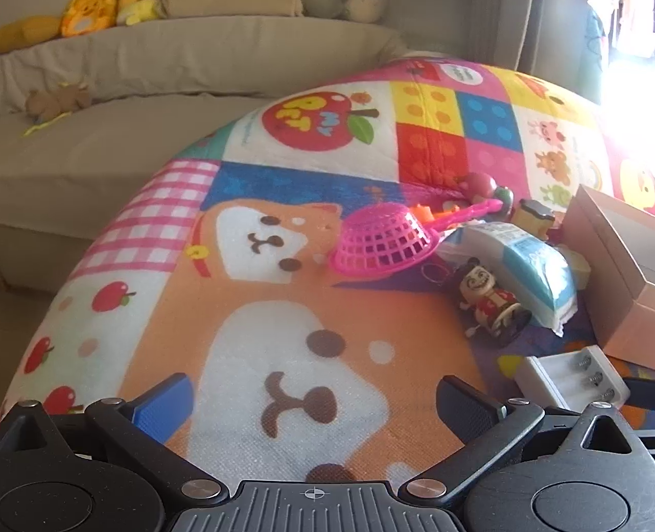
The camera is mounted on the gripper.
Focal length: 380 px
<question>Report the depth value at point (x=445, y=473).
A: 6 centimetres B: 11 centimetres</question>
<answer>A</answer>
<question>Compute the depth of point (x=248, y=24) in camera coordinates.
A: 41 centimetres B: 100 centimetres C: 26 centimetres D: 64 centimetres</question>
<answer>B</answer>
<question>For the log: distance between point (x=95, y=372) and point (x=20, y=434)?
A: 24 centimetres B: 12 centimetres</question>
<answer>B</answer>
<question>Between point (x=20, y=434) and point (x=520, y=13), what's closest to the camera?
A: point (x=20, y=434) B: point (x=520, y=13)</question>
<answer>A</answer>
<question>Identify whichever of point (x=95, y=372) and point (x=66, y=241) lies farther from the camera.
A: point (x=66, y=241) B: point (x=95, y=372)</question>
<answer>A</answer>
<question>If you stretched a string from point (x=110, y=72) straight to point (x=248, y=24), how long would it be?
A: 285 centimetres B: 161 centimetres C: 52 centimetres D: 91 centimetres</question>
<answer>C</answer>
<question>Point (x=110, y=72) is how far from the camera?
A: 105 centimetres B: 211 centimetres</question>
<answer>A</answer>
